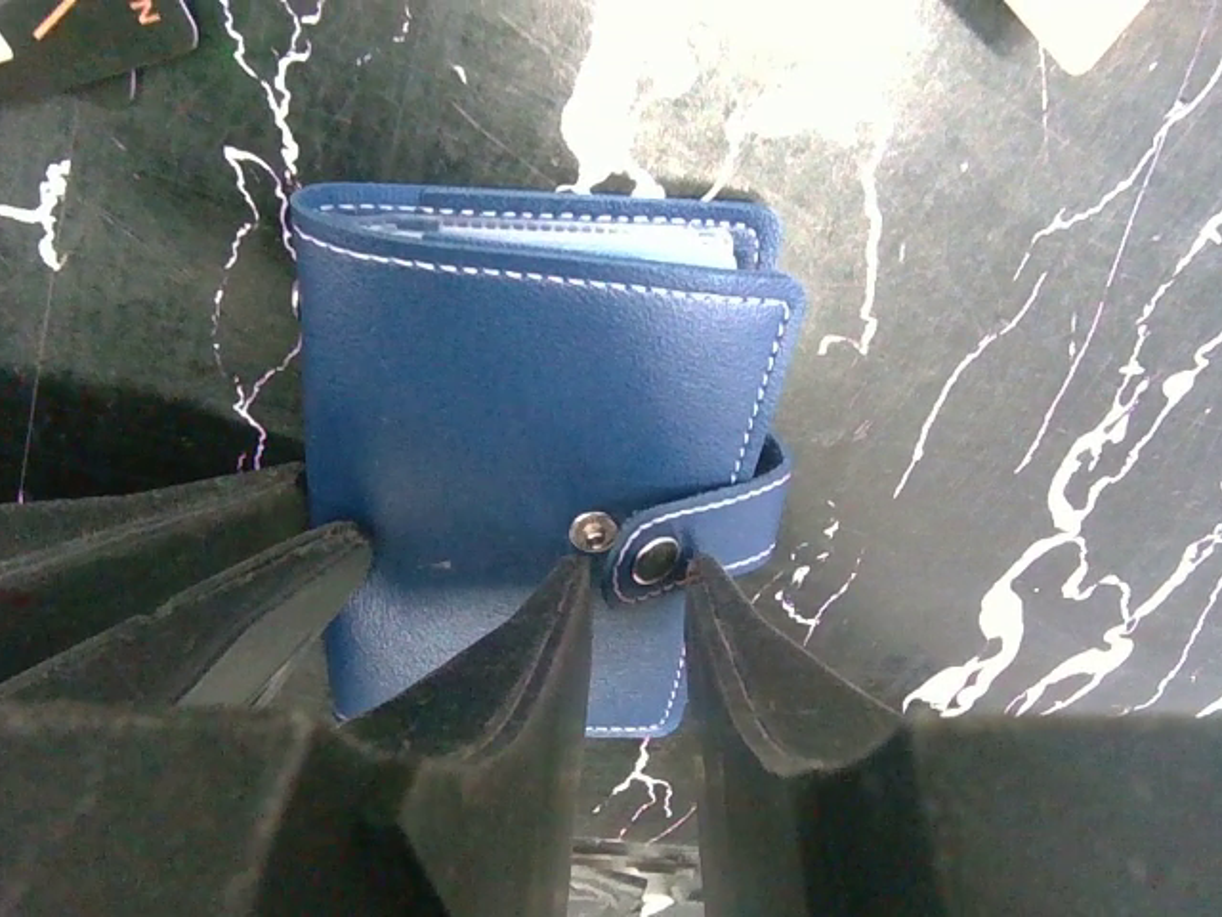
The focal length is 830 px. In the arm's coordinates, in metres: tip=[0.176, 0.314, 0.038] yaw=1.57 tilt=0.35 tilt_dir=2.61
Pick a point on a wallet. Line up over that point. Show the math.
Wallet: at (552, 333)
Spot straight below the gripper: (636, 573)
Offset right in the image ≈ -0.012 m
Offset up in the image ≈ 0.046 m
Image right, in the arm's axes = (cos(yaw), sin(yaw)) = (cos(1.57), sin(1.57)) = (0.001, 1.000)
Image up, in the arm's axes = (-sin(yaw), cos(yaw)) = (-1.000, 0.001)
Move = offset right * image right + offset up * image up = -0.012 * (0.001, 1.000) + 0.046 * (-1.000, 0.001) = (-0.046, -0.012) m
Goal = tip + move = (0.176, 0.314) + (-0.046, -0.012) = (0.130, 0.302) m
Length of the move = sqrt((-0.046)^2 + (-0.012)^2) = 0.048 m
Lined up to begin with (within 0.02 m)? 0.048 >= 0.02, so no
